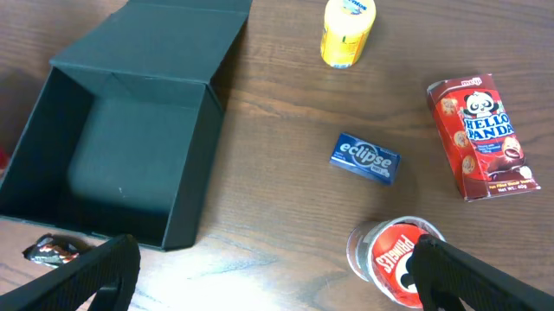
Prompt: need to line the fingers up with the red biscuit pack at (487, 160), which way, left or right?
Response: right

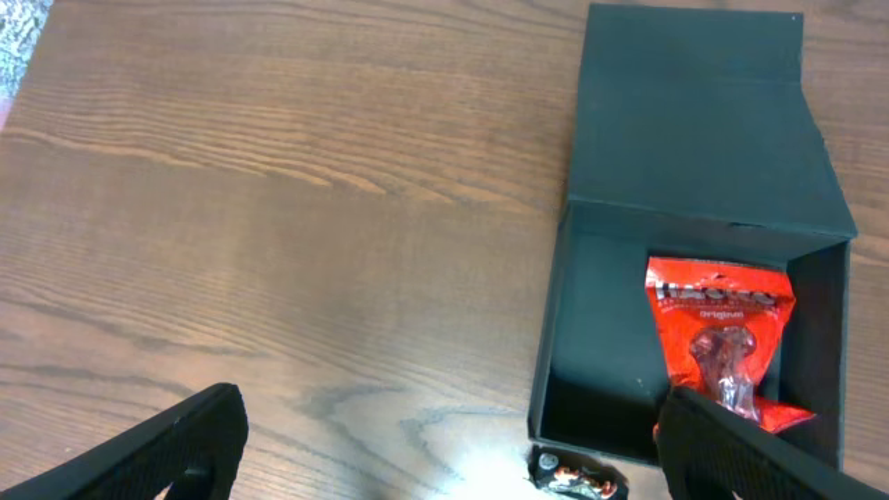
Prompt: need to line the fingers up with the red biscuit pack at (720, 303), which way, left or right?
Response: right

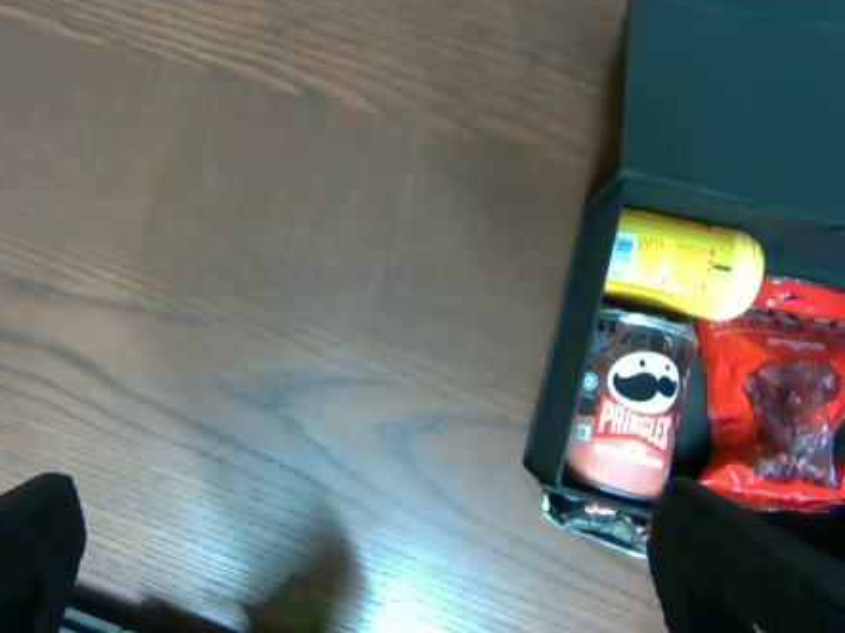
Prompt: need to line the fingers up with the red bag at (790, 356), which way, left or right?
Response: right

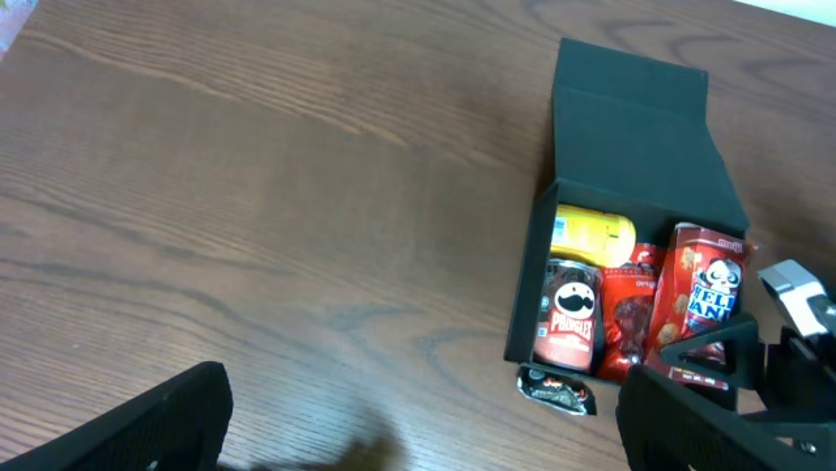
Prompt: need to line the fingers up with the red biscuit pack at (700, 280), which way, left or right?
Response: right

